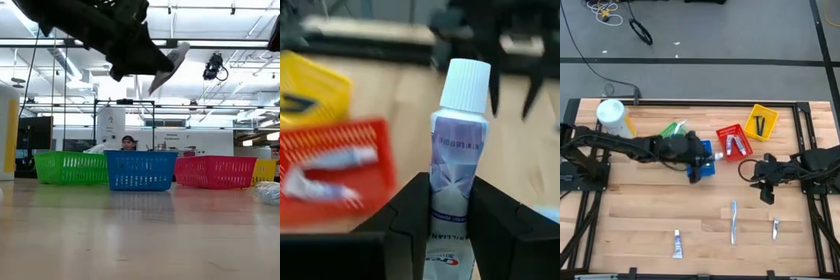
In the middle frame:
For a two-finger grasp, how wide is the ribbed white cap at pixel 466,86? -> 1.5 cm
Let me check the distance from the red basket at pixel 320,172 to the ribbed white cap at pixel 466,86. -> 28.4 cm
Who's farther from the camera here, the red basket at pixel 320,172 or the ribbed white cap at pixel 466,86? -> the red basket
